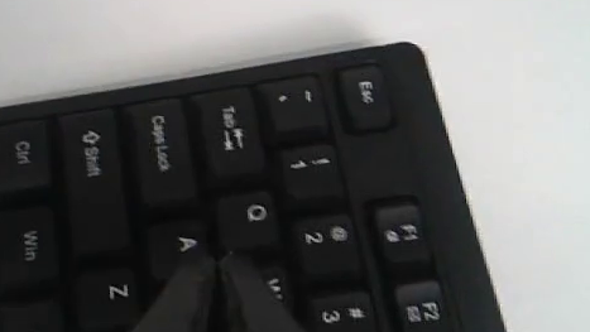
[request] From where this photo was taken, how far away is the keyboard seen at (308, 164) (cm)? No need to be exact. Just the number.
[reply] 16
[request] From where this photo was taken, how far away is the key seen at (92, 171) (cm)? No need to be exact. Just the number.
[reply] 17
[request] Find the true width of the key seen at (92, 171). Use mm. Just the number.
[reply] 15
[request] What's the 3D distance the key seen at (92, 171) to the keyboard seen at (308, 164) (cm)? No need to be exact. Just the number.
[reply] 6
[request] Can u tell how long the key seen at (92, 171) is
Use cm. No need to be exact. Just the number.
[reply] 4
